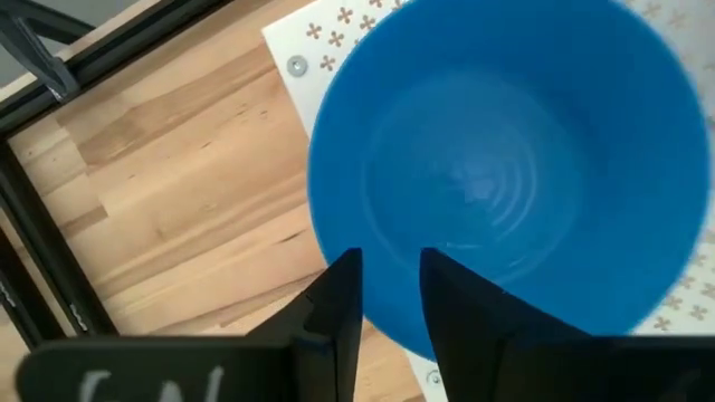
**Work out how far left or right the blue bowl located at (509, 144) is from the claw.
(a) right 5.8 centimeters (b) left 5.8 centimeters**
a

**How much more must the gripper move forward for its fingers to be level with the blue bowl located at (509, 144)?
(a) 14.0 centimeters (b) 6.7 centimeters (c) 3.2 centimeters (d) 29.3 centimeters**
b

